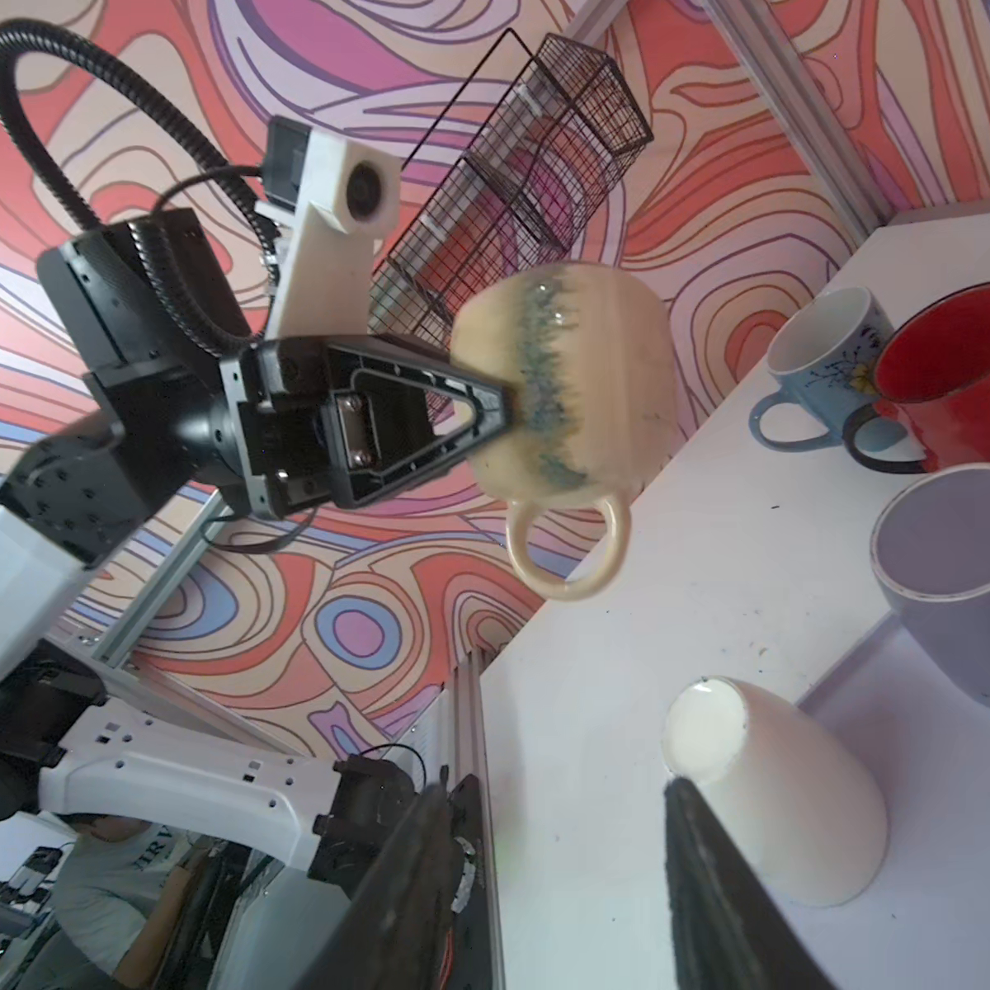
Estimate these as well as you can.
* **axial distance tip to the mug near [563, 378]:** 14.0 cm
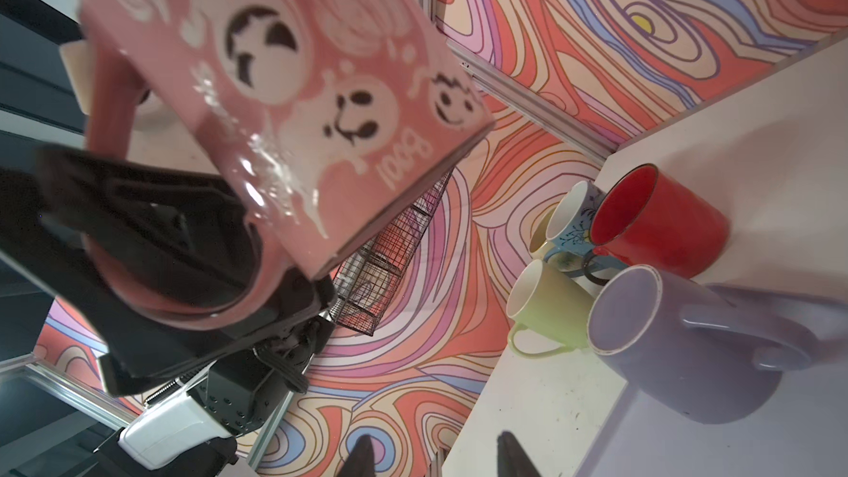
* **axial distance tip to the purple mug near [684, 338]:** 9.9 cm
